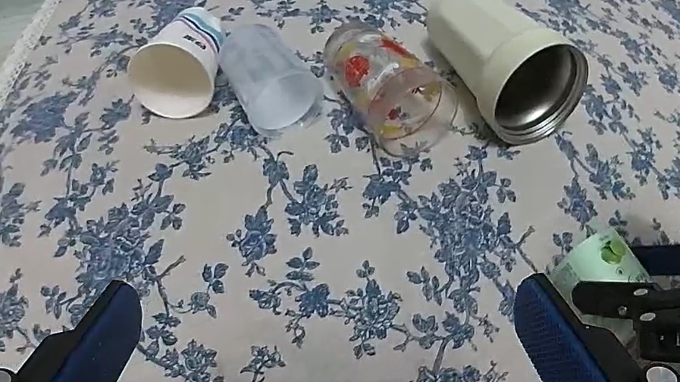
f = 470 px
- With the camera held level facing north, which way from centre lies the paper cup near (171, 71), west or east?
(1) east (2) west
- (2) west
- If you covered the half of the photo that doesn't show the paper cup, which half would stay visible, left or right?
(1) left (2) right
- (1) left
